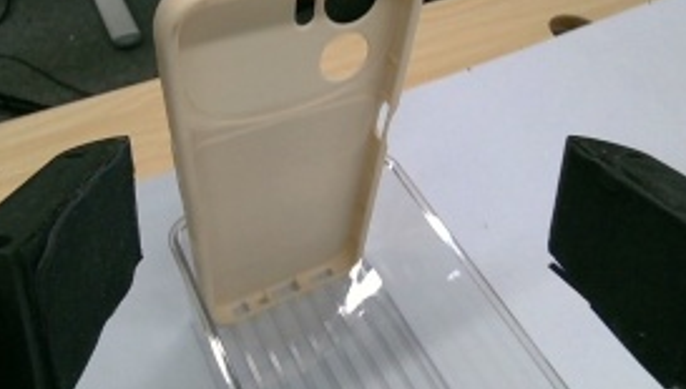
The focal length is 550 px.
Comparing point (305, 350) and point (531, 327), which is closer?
point (305, 350)

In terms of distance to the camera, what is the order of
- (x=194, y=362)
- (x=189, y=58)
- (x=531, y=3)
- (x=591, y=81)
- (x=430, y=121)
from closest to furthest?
(x=189, y=58), (x=194, y=362), (x=430, y=121), (x=591, y=81), (x=531, y=3)

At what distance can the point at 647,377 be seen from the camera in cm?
27.2

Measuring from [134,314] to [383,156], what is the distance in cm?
13.7

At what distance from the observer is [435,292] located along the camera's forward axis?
28.1 centimetres

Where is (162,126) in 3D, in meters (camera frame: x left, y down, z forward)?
(0.115, -0.043, 0.339)

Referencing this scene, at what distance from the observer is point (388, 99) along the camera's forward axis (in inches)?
7.68

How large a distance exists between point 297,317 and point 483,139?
17.1cm

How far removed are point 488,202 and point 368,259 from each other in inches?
3.33

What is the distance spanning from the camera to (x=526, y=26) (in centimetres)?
46.9

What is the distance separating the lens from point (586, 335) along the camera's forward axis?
28.0 centimetres

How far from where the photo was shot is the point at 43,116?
1.092ft

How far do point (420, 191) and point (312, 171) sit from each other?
0.119 m

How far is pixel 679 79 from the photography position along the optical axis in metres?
0.419

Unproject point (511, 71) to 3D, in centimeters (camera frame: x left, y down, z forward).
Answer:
(-12.0, -8.9, 39.6)

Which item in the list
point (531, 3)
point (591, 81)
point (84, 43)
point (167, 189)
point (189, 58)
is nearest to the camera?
point (189, 58)

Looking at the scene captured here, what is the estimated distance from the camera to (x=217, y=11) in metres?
0.142

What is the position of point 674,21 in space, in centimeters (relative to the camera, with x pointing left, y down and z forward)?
(-27.7, -14.6, 46.5)

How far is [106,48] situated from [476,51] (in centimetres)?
109.8

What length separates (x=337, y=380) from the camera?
0.247 meters

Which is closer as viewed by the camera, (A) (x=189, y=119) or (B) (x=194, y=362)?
(A) (x=189, y=119)

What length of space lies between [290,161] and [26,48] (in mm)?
1303

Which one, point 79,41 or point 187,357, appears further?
point 79,41
